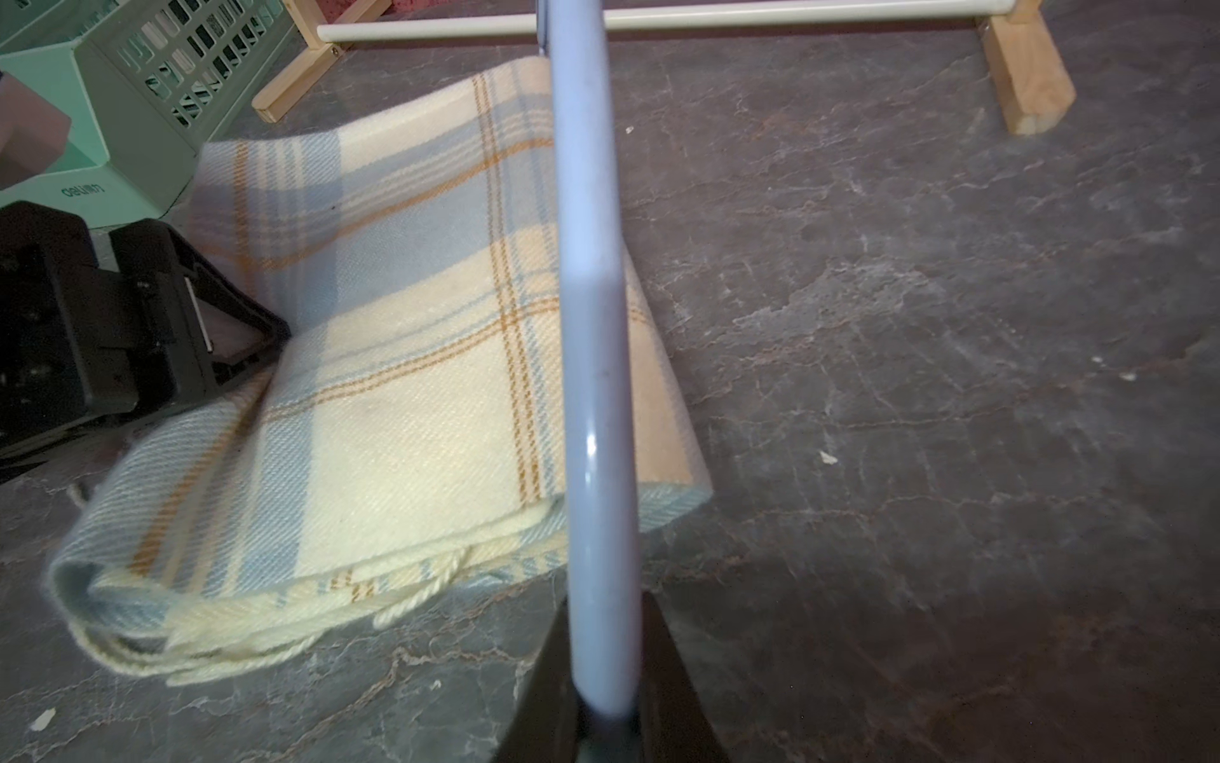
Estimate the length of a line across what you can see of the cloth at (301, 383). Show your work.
Real size ~ 26.1 cm
Edges: (292, 138), (312, 643)
Size in pixels = sqrt((312 - 292)**2 + (643 - 138)**2) = 505 px
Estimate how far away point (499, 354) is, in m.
0.164
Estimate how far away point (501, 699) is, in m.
0.151
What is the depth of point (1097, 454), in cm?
16.4
